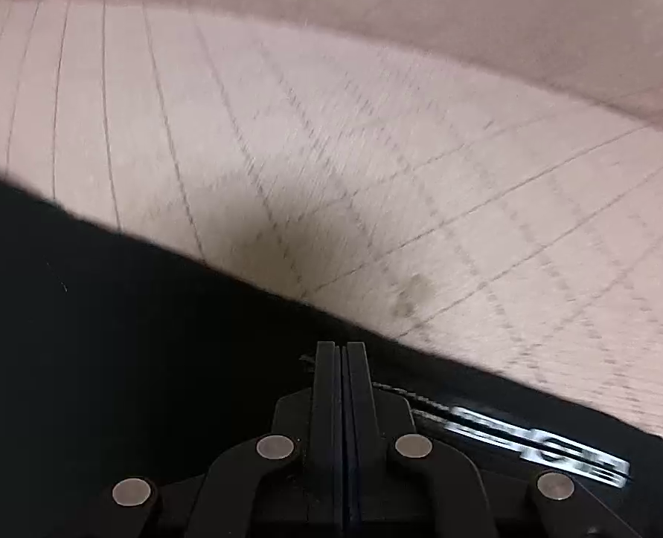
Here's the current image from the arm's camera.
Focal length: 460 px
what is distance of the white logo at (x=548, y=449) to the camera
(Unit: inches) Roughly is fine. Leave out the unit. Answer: 6
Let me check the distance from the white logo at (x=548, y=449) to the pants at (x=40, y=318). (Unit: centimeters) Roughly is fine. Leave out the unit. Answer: 20
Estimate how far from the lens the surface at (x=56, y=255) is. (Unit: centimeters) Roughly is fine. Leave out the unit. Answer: 17
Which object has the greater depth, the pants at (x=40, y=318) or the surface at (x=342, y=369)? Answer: pants at (x=40, y=318)
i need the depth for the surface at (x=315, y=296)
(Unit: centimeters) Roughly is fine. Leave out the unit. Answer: 19
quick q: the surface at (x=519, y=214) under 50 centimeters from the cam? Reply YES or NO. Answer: YES
